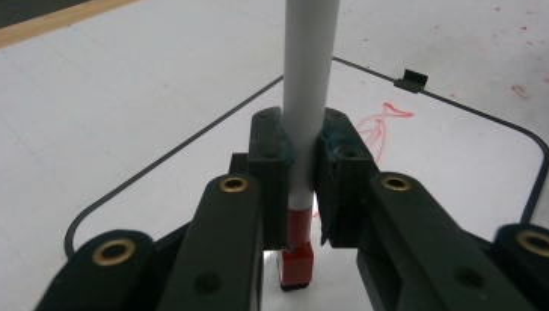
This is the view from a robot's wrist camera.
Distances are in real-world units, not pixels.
> The point at x=139, y=221 and the point at x=374, y=9: distance?
0.29 meters
> Camera distance of the point at x=42, y=82?
0.24 meters
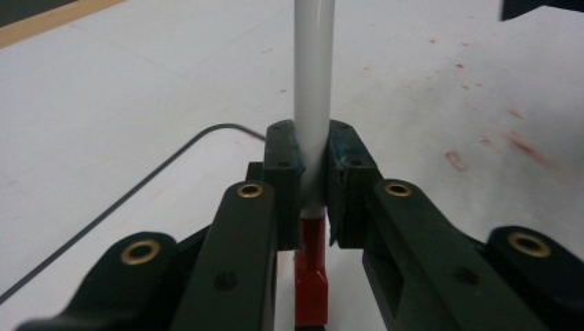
> The point at x=90, y=232 and the point at x=474, y=153: distance?
0.21 meters
> Camera distance of the point at x=29, y=186?
0.16 meters
